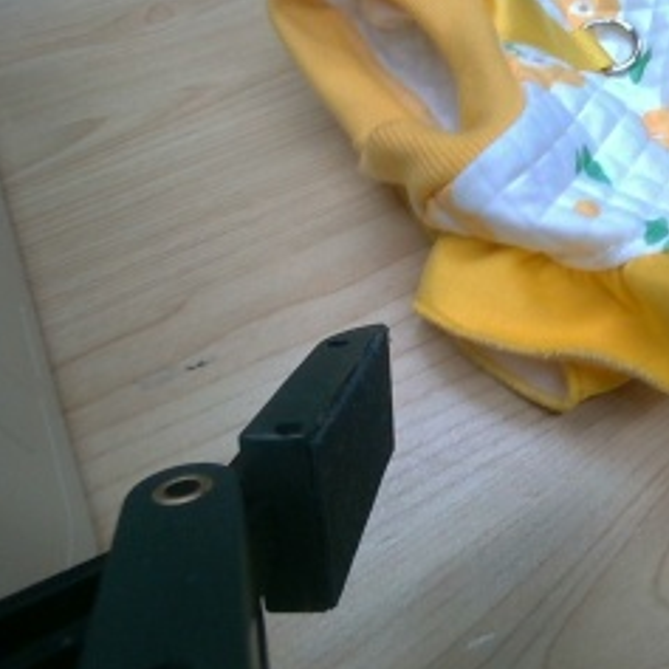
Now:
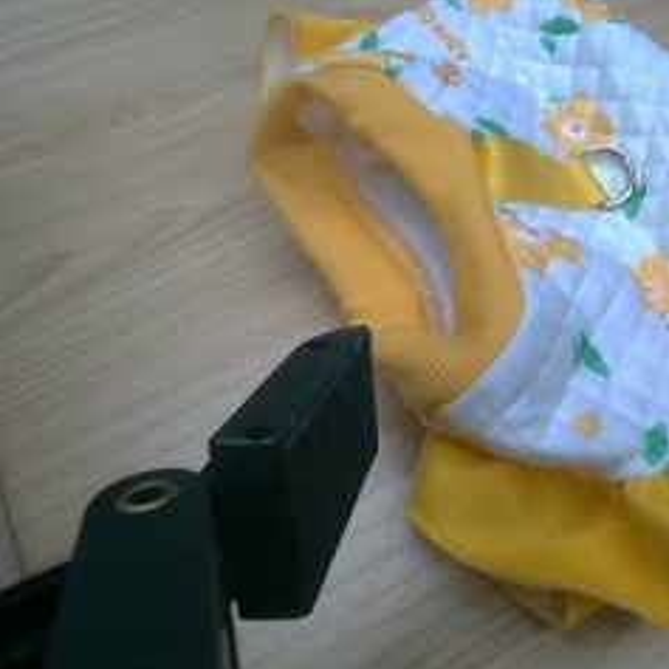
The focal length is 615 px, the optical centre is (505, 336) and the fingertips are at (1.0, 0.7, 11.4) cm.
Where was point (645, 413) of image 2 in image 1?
[646, 211]
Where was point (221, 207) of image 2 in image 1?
[246, 84]
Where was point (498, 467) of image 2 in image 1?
[502, 256]
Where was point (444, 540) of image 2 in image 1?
[446, 320]
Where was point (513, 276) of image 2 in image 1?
[515, 85]
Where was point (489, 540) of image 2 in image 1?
[490, 318]
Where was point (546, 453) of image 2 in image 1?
[546, 227]
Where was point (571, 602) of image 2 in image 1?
[571, 380]
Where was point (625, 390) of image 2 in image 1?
[626, 196]
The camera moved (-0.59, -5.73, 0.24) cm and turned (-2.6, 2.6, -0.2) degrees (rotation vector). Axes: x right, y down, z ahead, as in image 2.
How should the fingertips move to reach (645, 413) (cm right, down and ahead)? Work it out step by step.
Match in image 1: (646, 211)
Lens distortion: small
With the camera's turn undone = (646, 211) rotated by (2.6, -2.6, 0.2) degrees = (619, 183)
Parallax in y = 183 − 413 = -230 px
Pixels from centre = 183 − 336 = -153 px
Depth = (focal length × move down − pixels from centre × move ahead) / parallax = (615 × (-5.73) − (-153) × 0.24) / (-230) = (-3523.95 − (-36.72)) / (-230) = -3487.23 / (-230) = 15.2 cm
Right of the camera = (x − centre x) × depth / focal length = (645 − 505) × 15.2 / 615 = 3.5 cm
Down from the camera = (y − centre y) × depth / focal length = (413 − 336) × 15.2 / 615 = 1.9 cm
From the fingertips = (right, down, depth) − fingertips = (3.5, 1.9, 15.2) − (1.0, 0.7, 11.4) = (2.5, 1.2, 3.8) cm
Between the fingers? no
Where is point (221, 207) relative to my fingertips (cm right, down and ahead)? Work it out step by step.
Match in image 1: (246, 84)
Lens distortion: small
With the camera's turn undone = (246, 84) rotated by (2.6, -2.6, 0.2) degrees = (208, 44)
Parallax in y = 44 − 207 = -163 px
Pixels from centre = 44 − 336 = -292 px
Depth = (focal length × move down − pixels from centre × move ahead) / parallax = (615 × (-5.73) − (-292) × 0.24) / (-163) = (-3523.95 − (-70.08)) / (-163) = -3453.87 / (-163) = 21.2 cm
Right of the camera = (x − centre x) × depth / focal length = (221 − 505) × 21.2 / 615 = -9.8 cm
Down from the camera = (y − centre y) × depth / focal length = (207 − 336) × 21.2 / 615 = -4.4 cm
From the fingertips = (right, down, depth) − fingertips = (-9.8, -4.4, 21.2) − (1.0, 0.7, 11.4) = (-10.8, -5.1, 9.8) cm
Between the fingers? no
